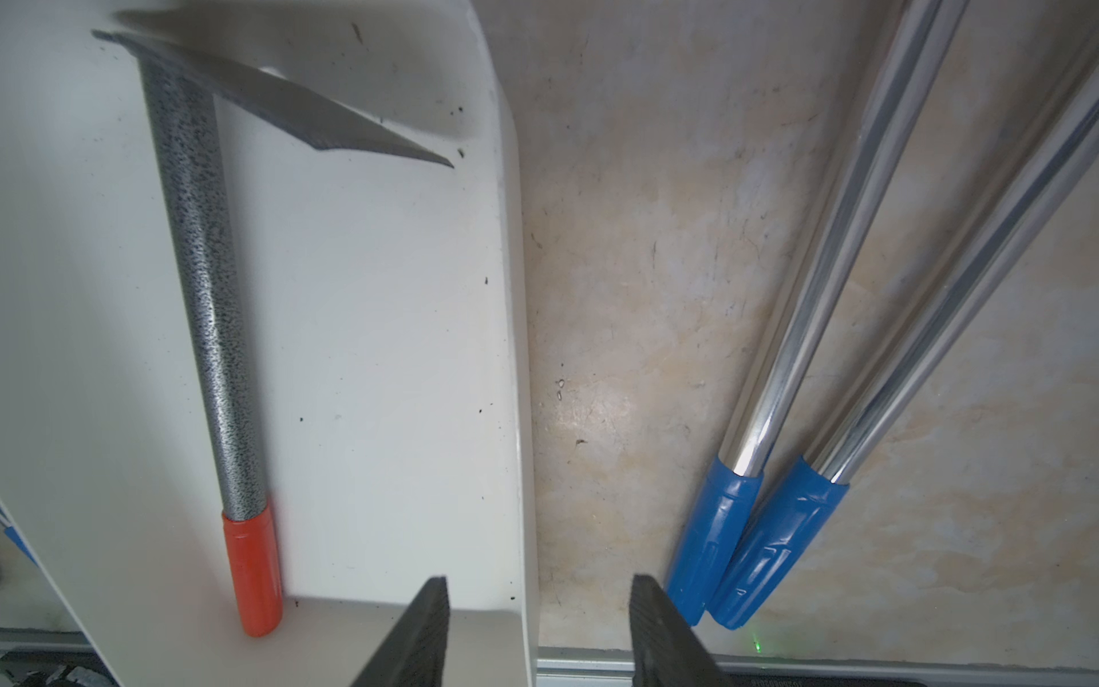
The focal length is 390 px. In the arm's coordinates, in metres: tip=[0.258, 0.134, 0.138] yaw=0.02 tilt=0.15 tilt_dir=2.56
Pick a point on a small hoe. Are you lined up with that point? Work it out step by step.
Small hoe: pixel (202, 284)
Where the gripper would land: (574, 369)
Error right in the picture ~ -0.167 m
Error up in the picture ~ 0.046 m
Picture right, in the arm's axes = (cos(yaw), sin(yaw)) = (cos(0.02), sin(0.02)) = (1.000, 0.020)
Picture up, in the arm's axes = (-sin(yaw), cos(yaw)) = (-0.020, 1.000)
Move = error right * picture right + error up * picture up = -0.167 * (1.000, 0.020) + 0.046 * (-0.020, 1.000) = (-0.168, 0.043) m
Target = tip + move = (0.258, 0.134) + (-0.168, 0.043) = (0.090, 0.177) m
Length of the move = sqrt((-0.168)**2 + 0.043**2) = 0.173 m
Lined up (within 0.02 m)? 0.173 >= 0.02, so no
